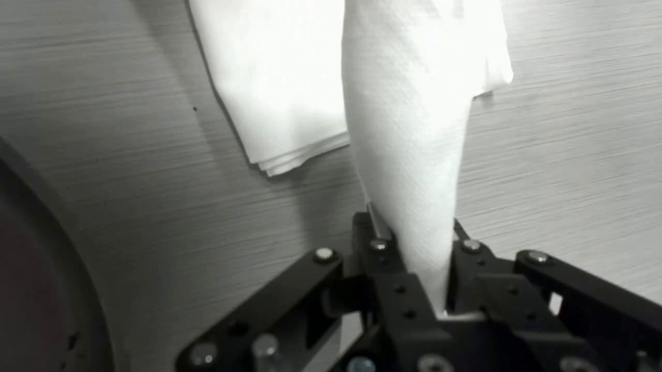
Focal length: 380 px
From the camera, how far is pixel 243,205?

about 237 millimetres

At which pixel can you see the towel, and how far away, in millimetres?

408,119, 118 millimetres

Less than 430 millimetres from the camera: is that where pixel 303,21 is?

yes

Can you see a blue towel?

no

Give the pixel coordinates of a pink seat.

This photo doesn't show any pink seat.

